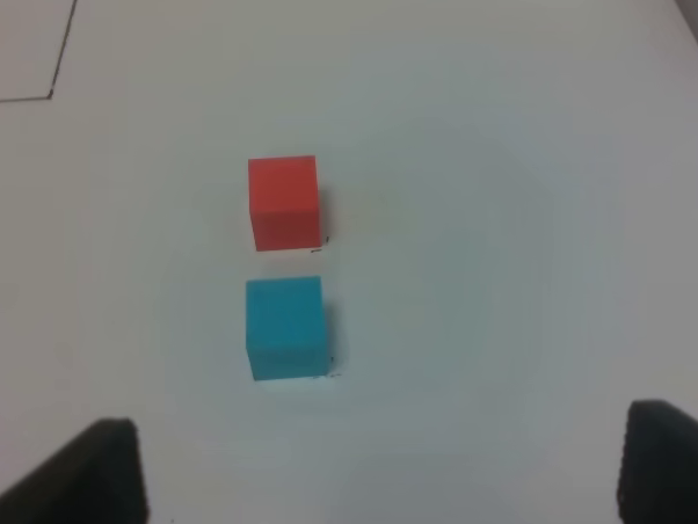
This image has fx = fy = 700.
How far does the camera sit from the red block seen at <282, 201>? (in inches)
15.8
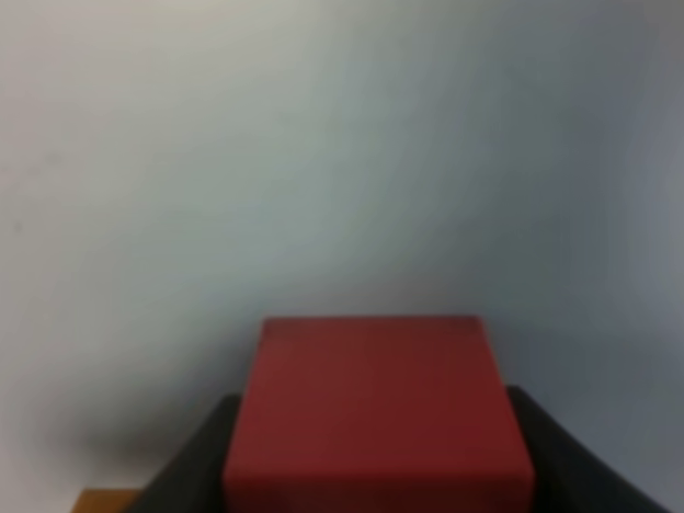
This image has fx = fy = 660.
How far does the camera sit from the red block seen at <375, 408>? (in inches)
3.8
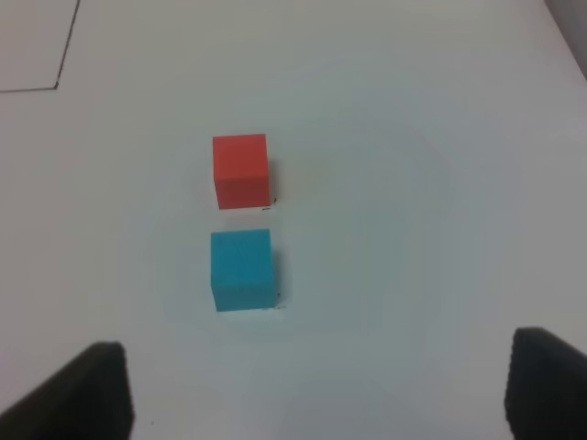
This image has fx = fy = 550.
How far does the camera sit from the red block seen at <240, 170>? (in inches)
15.8
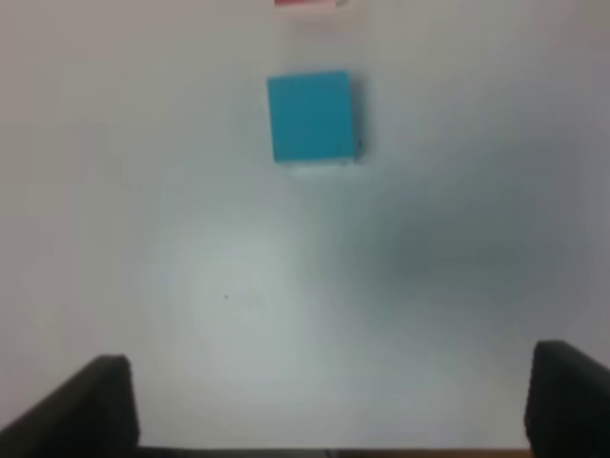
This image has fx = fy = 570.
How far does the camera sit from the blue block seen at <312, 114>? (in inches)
11.1
